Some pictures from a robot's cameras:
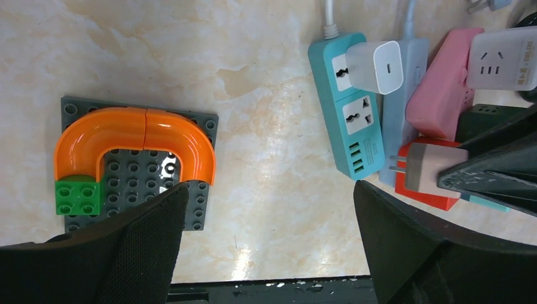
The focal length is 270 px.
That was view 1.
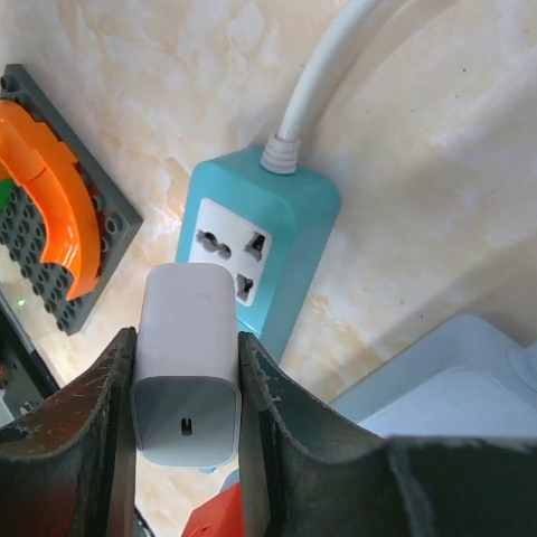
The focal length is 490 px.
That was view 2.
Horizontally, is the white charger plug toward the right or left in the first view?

right

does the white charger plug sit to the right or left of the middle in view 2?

left

